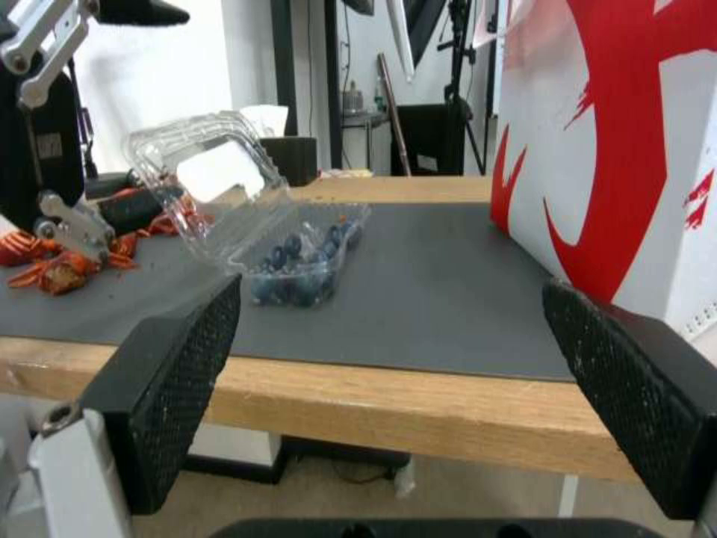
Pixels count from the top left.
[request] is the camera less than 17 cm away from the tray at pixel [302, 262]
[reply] no
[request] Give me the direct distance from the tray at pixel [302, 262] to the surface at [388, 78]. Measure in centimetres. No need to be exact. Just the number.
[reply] 255
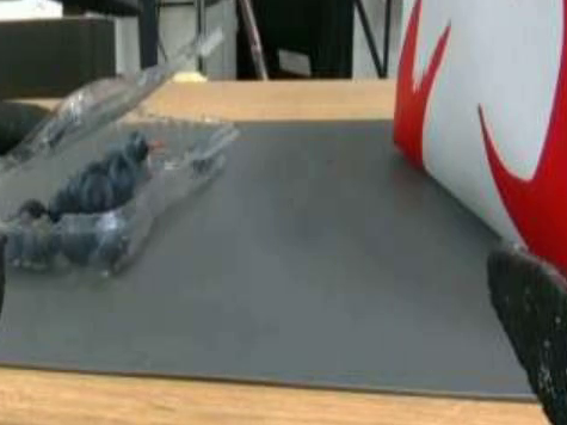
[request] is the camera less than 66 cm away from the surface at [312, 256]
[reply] yes
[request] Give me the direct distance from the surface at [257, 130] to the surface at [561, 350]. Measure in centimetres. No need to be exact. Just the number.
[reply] 47
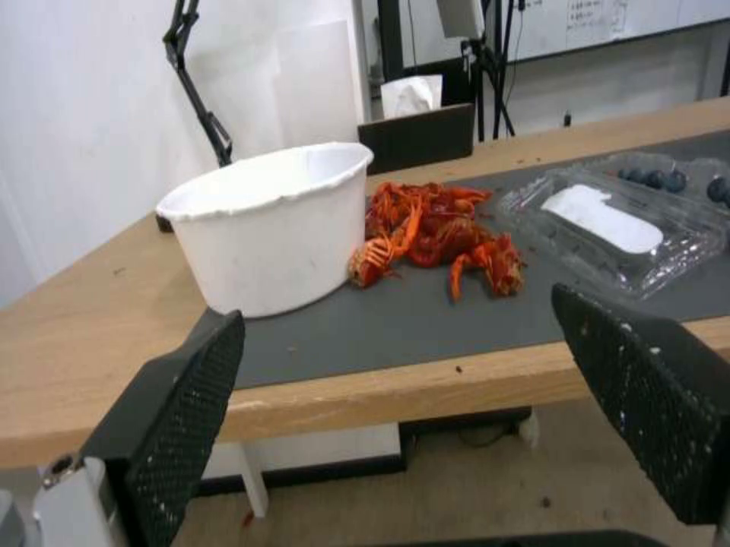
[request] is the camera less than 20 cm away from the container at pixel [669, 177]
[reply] no
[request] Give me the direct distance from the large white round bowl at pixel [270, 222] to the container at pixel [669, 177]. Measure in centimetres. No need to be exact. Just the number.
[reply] 44
